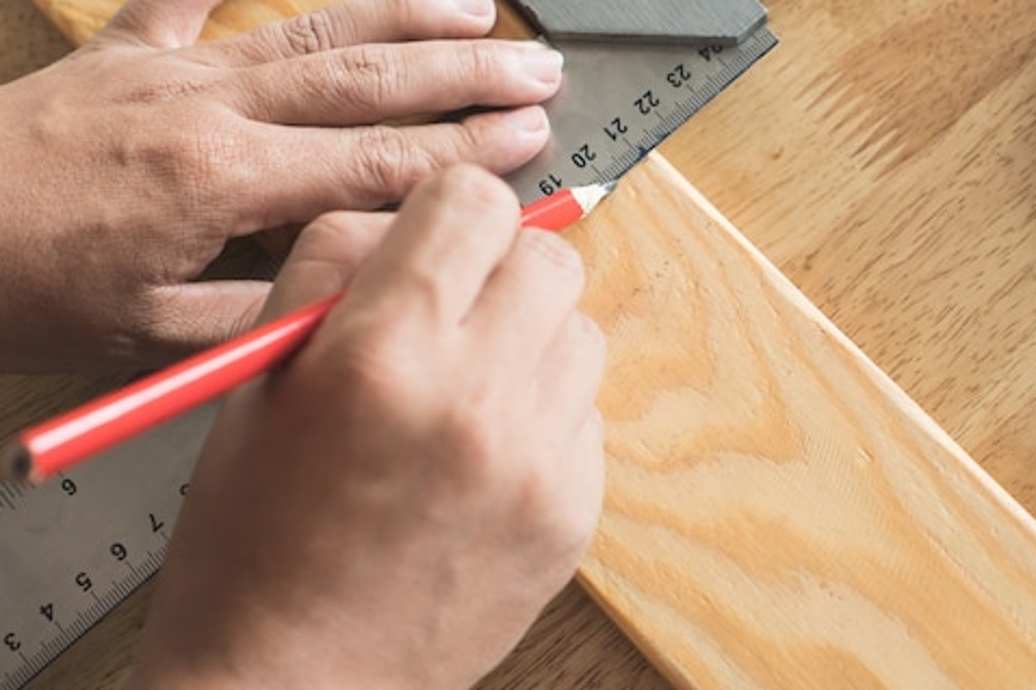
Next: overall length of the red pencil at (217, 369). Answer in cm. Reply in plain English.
Somewhere around 15.5 centimetres.
